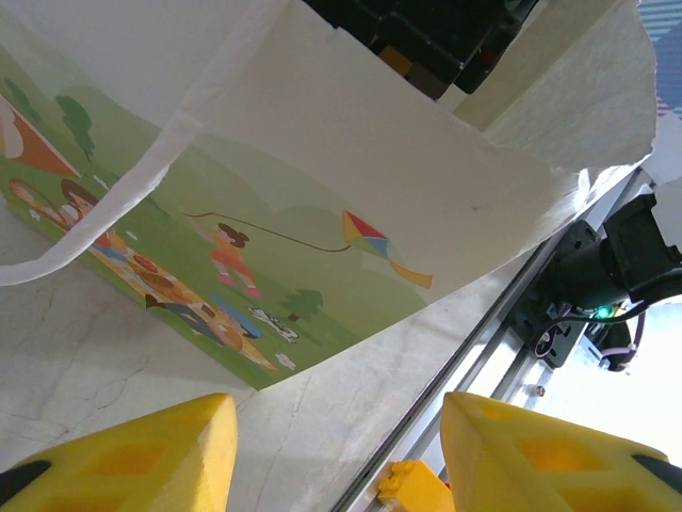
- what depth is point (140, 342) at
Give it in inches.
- 10.9 inches
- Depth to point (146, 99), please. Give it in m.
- 0.106 meters
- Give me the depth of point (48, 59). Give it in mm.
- 115 millimeters
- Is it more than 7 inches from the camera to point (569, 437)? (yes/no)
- No
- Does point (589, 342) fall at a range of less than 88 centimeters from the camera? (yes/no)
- Yes
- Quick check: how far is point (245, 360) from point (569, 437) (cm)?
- 21.0 centimeters
